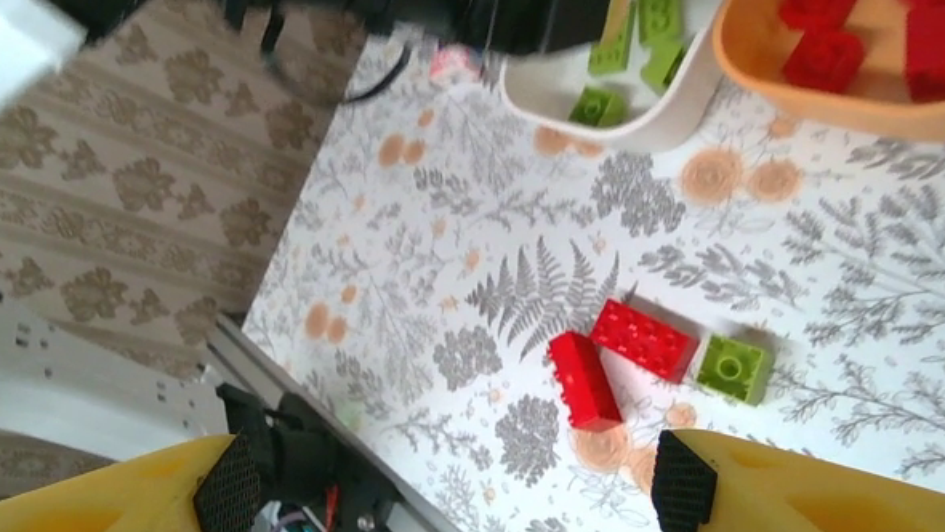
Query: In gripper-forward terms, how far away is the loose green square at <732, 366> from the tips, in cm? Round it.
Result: 22 centimeters.
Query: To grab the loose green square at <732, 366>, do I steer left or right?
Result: Right.
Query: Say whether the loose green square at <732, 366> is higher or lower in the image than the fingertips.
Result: Higher.
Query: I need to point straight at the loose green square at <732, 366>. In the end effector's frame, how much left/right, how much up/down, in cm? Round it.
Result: Right 17 centimeters and down 16 centimeters.
